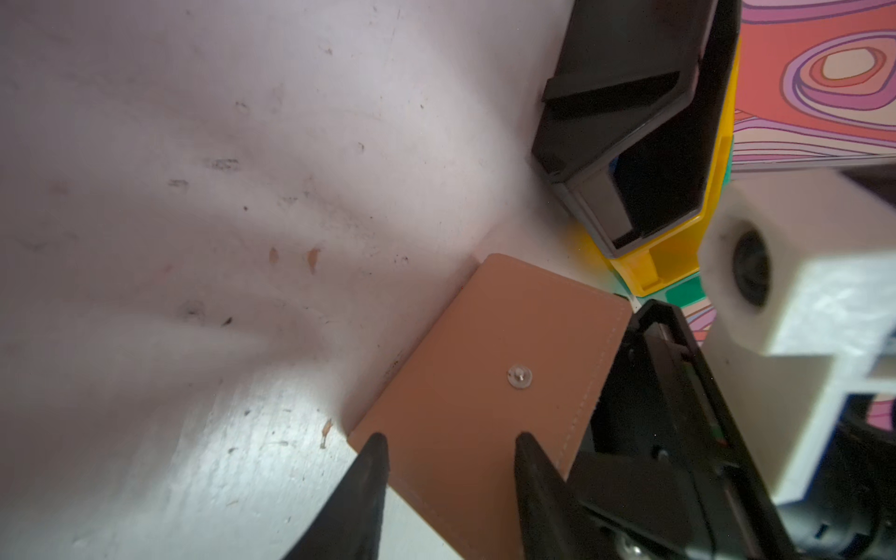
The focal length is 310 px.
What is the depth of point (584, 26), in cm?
19.4
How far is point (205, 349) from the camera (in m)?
0.09
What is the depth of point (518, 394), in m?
0.11
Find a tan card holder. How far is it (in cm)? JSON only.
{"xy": [452, 413], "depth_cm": 11.6}
